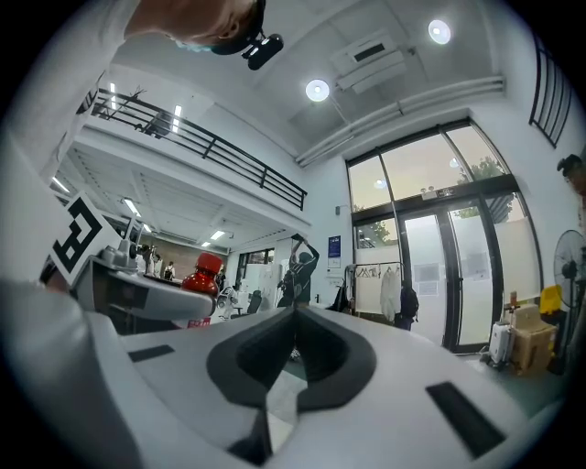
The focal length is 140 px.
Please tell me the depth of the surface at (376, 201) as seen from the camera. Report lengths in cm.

265.9

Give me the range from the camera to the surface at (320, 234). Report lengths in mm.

3149

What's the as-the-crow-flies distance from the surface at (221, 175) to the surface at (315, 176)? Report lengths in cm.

274.1

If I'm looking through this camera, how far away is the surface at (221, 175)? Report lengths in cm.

200.5

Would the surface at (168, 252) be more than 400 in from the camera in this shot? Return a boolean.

False

